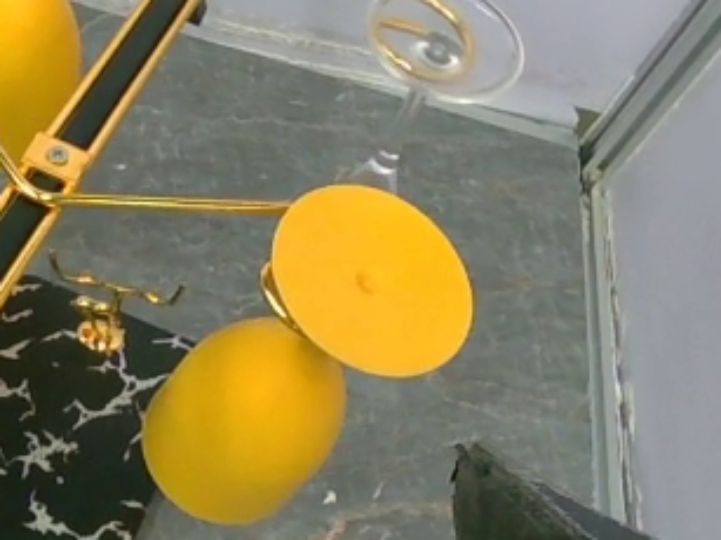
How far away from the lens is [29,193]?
295 millimetres

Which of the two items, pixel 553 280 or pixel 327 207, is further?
pixel 553 280

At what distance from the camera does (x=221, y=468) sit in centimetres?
37.9

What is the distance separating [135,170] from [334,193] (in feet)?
1.25

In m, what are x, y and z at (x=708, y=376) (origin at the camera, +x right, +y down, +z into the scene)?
(0.236, 0.075, 0.662)

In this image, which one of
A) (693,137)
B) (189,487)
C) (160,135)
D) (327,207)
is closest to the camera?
(327,207)

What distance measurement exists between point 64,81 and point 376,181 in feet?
1.07

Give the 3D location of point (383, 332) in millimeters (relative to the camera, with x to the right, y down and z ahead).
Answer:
(7, 21, 314)

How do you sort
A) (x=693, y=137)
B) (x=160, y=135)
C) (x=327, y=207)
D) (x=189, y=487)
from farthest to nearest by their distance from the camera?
1. (x=693, y=137)
2. (x=160, y=135)
3. (x=189, y=487)
4. (x=327, y=207)

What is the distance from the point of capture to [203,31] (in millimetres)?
777

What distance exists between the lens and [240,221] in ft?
2.23

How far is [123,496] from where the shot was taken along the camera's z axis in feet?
1.67

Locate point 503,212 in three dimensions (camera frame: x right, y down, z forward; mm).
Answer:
(113, -45, 773)

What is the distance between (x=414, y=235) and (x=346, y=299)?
0.05 m

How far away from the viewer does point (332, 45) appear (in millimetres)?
803

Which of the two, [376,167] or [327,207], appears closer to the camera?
[327,207]

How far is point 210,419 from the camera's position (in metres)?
0.37

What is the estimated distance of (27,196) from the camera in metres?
0.30

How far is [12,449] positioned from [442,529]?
0.27 m

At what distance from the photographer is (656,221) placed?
2.574 feet

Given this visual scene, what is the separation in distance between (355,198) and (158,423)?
0.494 ft

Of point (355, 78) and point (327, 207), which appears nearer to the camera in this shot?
point (327, 207)

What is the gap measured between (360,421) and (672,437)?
0.23 metres
